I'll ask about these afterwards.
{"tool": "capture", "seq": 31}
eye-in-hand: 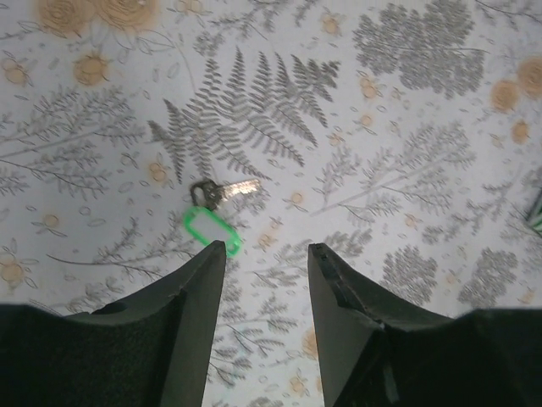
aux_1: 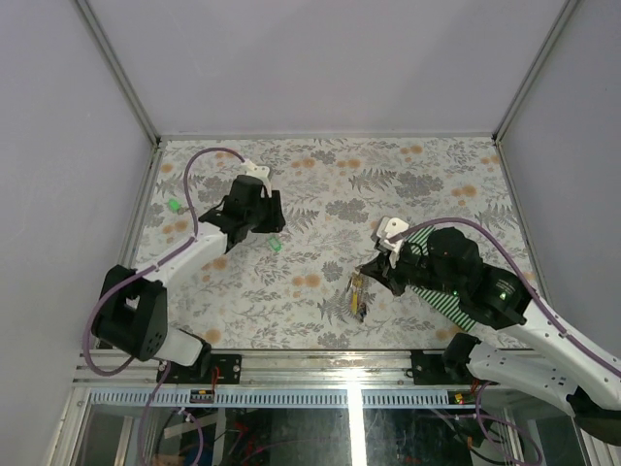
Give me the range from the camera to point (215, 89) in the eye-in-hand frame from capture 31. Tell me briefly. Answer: Roughly 243 mm from the viewpoint.
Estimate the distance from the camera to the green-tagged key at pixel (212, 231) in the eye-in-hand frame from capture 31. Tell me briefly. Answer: 248 mm from the camera.
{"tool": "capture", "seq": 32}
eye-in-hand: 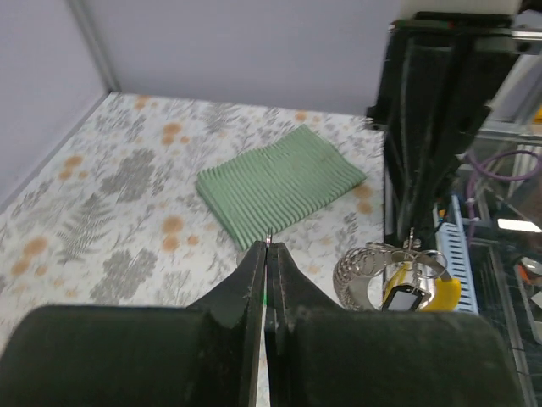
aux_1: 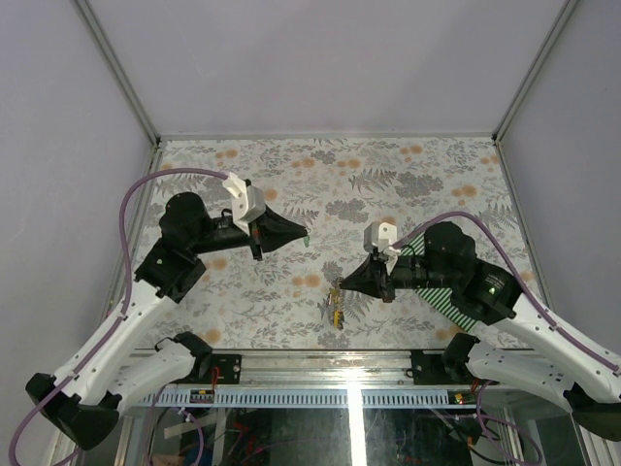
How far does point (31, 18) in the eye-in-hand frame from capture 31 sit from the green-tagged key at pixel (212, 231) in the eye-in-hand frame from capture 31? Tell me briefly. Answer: About 184 mm apart.
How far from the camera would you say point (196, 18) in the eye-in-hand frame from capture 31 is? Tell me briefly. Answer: That's 237 mm.
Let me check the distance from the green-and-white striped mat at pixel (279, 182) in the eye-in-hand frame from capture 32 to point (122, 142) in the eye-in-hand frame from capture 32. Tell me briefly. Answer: Somewhere around 381 mm.
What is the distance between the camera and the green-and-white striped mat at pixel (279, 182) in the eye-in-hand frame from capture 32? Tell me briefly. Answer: Around 633 mm.
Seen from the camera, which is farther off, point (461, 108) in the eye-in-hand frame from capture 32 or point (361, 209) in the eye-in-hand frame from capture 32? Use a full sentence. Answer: Point (361, 209) in the eye-in-hand frame from capture 32, it's more distant.
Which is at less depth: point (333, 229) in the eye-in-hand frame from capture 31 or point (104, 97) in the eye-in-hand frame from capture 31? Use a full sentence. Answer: The closer one is point (104, 97) in the eye-in-hand frame from capture 31.
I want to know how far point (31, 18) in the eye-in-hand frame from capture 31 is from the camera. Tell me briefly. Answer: Somewhere near 213 mm.
